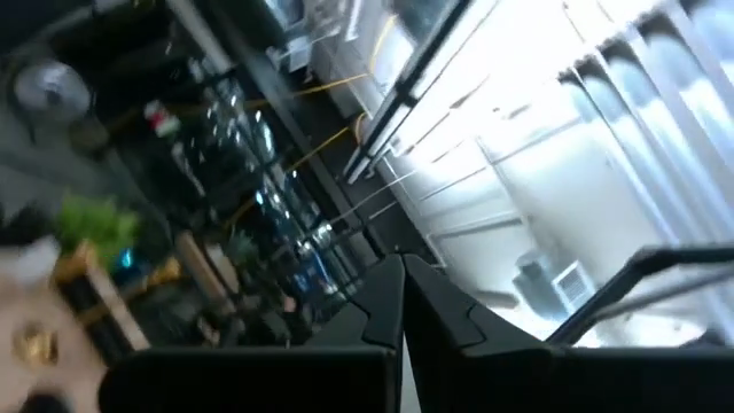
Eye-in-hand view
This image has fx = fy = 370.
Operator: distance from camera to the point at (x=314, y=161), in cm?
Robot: 454.9 cm.
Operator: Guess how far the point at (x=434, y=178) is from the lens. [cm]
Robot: 399.6 cm.
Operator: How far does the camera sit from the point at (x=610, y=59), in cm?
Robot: 191.7 cm.
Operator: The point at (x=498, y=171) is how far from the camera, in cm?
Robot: 319.3 cm.
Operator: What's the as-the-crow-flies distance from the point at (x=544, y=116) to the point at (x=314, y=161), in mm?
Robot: 2750 mm.
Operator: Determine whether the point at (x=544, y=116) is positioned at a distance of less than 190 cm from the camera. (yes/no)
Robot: No.
